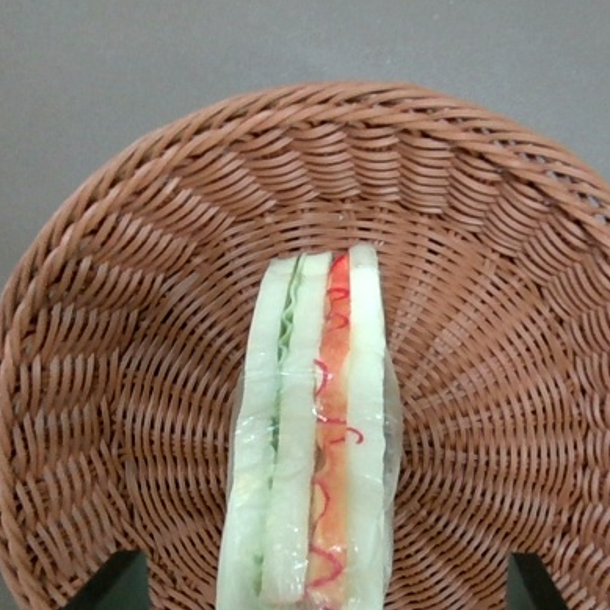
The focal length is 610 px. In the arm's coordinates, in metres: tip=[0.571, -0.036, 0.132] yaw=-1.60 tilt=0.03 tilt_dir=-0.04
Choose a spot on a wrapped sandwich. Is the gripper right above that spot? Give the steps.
Wrapped sandwich: at (311, 485)
Where the gripper would land: (335, 543)
Offset right in the picture ≈ -0.008 m
Offset up in the picture ≈ 0.014 m
Picture right, in the arm's axes = (cos(yaw), sin(yaw)) = (cos(-1.60), sin(-1.60)) = (-0.029, -1.000)
Picture up, in the arm's axes = (-sin(yaw), cos(yaw)) = (1.000, -0.029)
Move = offset right * picture right + offset up * picture up = -0.008 * (-0.029, -1.000) + 0.014 * (1.000, -0.029) = (0.014, 0.008) m
New position = tip + move = (0.571, -0.036) + (0.014, 0.008) = (0.585, -0.028) m
Length of the move = sqrt(0.014^2 + 0.008^2) = 0.016 m
Lined up (within 0.02 m)? 0.016 < 0.02, so yes
